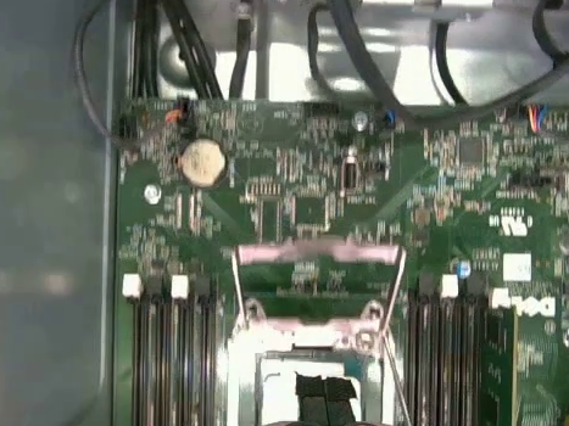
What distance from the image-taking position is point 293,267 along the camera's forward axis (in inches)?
8.74

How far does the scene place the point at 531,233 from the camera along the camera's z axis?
0.22 meters

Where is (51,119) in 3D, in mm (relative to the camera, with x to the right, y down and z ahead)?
(-79, -32, 166)

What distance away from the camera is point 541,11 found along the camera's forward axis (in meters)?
0.21

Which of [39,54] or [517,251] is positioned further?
[517,251]

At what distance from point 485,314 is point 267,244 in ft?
0.33

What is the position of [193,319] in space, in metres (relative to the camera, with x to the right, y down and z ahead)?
(-0.041, 0.048, 0.219)

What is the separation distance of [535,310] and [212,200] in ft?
0.52

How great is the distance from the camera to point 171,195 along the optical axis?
0.22 metres

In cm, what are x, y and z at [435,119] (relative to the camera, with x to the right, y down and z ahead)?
(6.7, -4.1, 21.1)

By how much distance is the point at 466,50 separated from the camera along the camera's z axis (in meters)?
0.24

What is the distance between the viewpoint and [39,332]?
161mm

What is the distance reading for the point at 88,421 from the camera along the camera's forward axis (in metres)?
0.20

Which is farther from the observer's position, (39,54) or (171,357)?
(171,357)

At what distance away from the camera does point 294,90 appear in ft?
0.78

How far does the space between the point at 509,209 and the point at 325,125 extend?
0.308 feet

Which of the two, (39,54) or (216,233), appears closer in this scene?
(39,54)

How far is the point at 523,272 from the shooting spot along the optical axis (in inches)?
8.67

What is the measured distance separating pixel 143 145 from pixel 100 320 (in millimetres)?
81

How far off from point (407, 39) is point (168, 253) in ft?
0.51

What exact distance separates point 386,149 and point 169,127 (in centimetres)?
10.1
